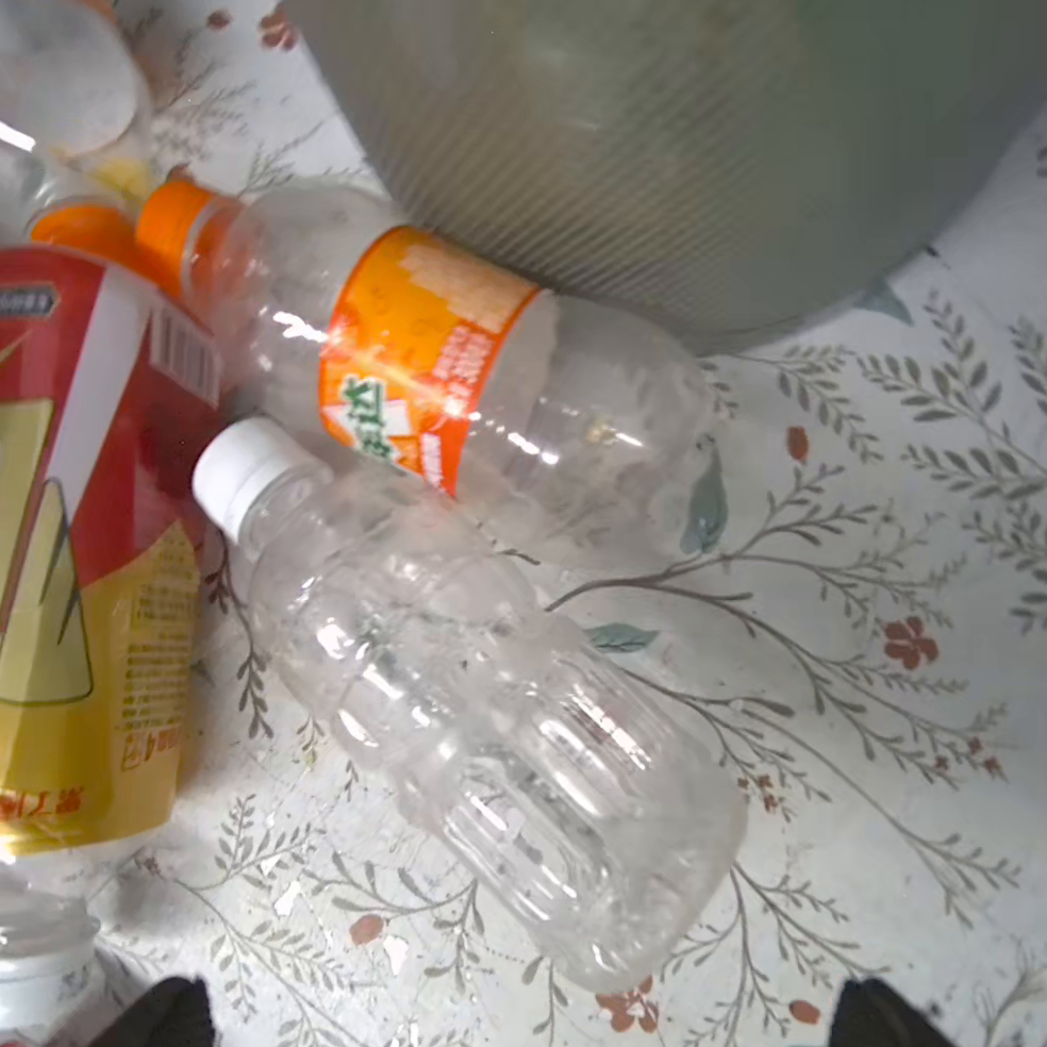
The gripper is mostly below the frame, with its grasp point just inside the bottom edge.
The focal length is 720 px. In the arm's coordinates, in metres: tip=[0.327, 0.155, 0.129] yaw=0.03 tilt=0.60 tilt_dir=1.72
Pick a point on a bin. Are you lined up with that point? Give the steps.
Bin: pixel (643, 121)
Where the gripper would land, going straight down: (539, 899)
Error right in the picture ≈ 0.023 m
Error up in the picture ≈ 0.140 m
Picture right, in the arm's axes = (cos(yaw), sin(yaw)) = (cos(0.03), sin(0.03)) = (1.000, 0.030)
Picture up, in the arm's axes = (-sin(yaw), cos(yaw)) = (-0.030, 1.000)
Move = error right × picture right + error up × picture up = 0.023 × (1.000, 0.030) + 0.140 × (-0.030, 1.000) = (0.019, 0.141) m
New position = tip + move = (0.327, 0.155) + (0.019, 0.141) = (0.346, 0.296) m
Length of the move = √(0.019² + 0.141²) = 0.142 m
Lined up (within 0.02 m)? 0.142 ≥ 0.02, so no
